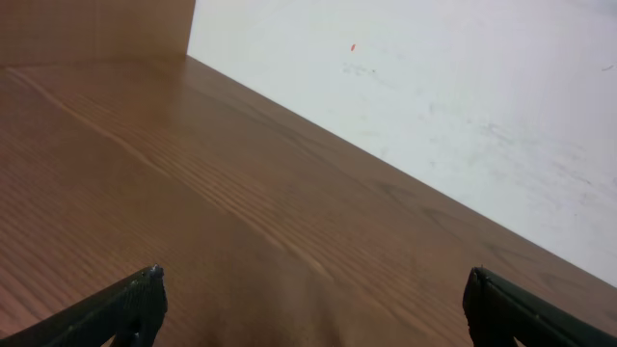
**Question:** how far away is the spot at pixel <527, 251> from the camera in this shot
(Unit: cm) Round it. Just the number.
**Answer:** 54

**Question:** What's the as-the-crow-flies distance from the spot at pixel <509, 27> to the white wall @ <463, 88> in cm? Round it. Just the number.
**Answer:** 11

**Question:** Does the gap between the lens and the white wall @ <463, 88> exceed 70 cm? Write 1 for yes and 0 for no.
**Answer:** 0

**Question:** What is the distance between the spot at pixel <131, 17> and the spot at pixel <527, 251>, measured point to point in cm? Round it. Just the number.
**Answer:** 82

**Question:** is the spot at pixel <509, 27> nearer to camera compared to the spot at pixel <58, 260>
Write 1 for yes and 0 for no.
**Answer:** 0

